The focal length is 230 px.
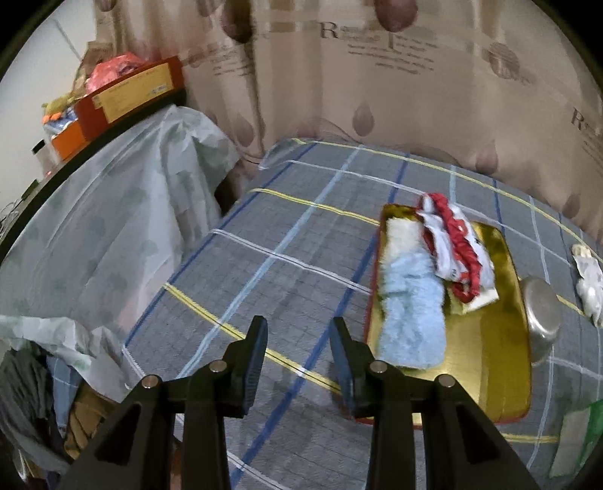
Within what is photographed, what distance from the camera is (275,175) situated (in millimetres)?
409

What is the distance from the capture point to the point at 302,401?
0.175 m

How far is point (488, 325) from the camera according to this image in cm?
18.7

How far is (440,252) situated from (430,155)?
34.7cm

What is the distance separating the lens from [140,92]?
395mm

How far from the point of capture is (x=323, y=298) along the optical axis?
24.3 centimetres

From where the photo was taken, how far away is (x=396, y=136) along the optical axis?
1.344 feet

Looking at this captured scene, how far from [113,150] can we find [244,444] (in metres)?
0.674

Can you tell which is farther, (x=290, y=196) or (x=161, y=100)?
(x=161, y=100)

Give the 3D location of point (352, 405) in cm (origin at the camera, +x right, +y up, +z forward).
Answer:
(1.9, -4.9, 6.6)

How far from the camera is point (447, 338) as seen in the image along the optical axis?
0.193 meters

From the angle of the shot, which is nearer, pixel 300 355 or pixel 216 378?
pixel 216 378

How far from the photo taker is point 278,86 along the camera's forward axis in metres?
0.380

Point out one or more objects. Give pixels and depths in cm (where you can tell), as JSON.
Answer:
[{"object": "gold tray", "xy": [486, 362]}, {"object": "checked bed", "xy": [286, 241], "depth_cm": 29.9}]

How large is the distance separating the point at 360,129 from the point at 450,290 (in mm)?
406

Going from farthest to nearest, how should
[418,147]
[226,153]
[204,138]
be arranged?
[226,153]
[204,138]
[418,147]

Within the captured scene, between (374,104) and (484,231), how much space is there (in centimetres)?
33.3

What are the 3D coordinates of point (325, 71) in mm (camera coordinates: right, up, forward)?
(58, 399, 368)
